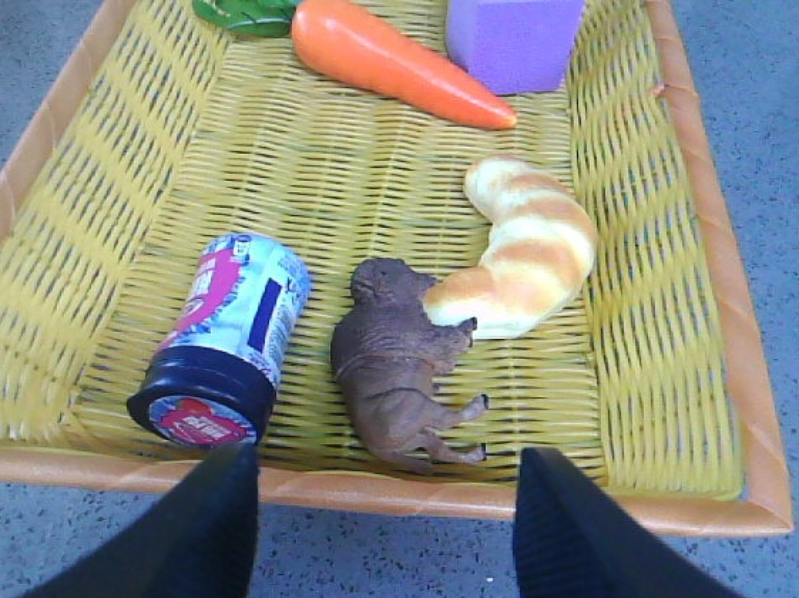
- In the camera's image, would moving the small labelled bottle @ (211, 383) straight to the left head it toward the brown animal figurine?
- No.
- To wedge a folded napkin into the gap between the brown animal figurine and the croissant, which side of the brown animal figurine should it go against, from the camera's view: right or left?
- Right.
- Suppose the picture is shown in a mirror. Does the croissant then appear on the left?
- Yes.
